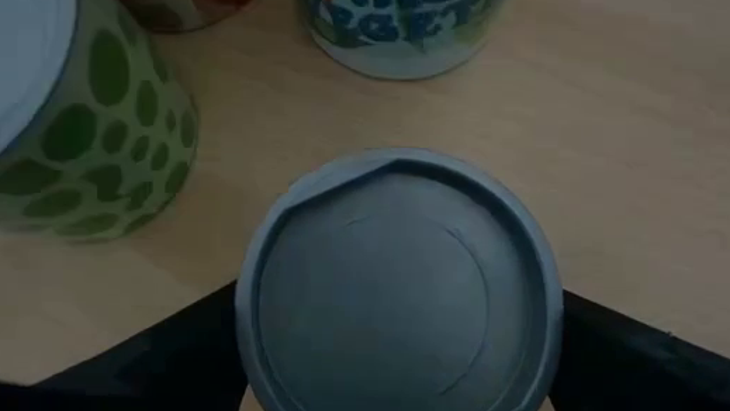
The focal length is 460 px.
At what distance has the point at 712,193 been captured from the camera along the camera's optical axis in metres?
0.128

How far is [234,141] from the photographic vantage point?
0.130m

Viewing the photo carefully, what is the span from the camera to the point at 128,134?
96mm

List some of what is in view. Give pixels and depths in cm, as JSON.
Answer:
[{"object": "grey-topped can", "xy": [397, 306], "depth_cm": 9.5}, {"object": "green-spotted can", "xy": [61, 123], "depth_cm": 7.9}]

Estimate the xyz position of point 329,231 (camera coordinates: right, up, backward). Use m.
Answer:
(-0.008, -0.006, -0.097)

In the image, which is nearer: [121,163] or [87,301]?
[121,163]

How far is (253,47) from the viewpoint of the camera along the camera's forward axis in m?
0.135

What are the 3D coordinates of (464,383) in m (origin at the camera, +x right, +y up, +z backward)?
(0.020, -0.036, -0.092)

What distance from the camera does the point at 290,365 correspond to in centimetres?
9.1

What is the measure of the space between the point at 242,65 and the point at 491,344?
10.2 centimetres

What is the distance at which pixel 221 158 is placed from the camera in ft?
0.424

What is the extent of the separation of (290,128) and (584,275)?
3.59 inches

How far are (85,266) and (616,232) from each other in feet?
0.484

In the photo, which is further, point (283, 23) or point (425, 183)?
point (283, 23)

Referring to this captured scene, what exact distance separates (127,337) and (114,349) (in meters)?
0.061

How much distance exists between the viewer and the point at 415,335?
0.094 meters

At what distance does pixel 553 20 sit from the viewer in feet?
0.449

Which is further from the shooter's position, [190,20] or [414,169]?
[190,20]
